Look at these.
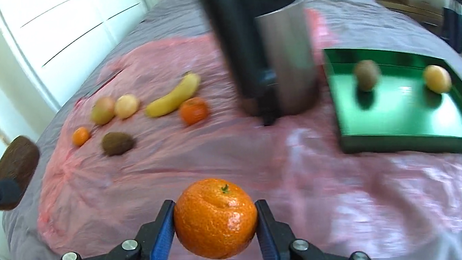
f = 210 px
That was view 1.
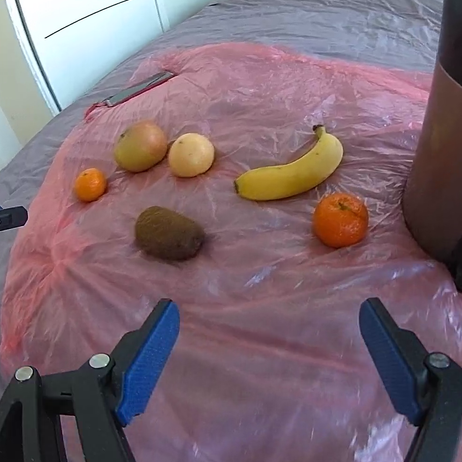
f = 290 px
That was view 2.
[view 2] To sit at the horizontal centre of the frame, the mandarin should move left.
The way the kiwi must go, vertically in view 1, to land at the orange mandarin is down.
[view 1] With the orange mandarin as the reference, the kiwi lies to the right in the picture.
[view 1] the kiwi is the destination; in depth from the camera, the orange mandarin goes farther
